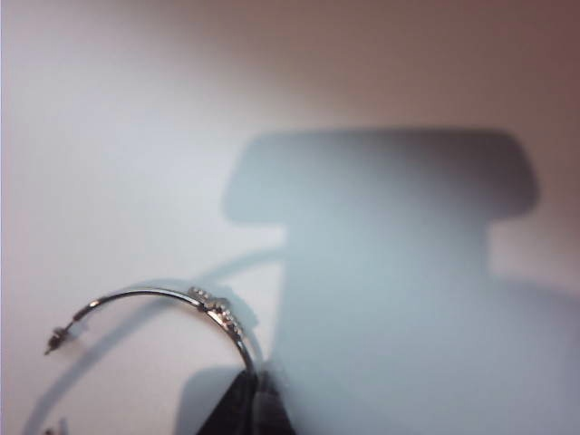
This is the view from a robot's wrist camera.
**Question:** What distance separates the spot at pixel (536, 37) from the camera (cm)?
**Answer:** 11.9

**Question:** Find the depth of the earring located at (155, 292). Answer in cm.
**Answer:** 11.1

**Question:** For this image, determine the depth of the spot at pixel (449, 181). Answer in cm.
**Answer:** 11.3

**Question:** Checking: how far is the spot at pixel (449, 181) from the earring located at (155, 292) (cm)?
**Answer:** 8.5

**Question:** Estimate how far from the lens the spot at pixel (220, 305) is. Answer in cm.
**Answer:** 10.8

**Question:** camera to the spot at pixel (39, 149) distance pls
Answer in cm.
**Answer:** 12.1

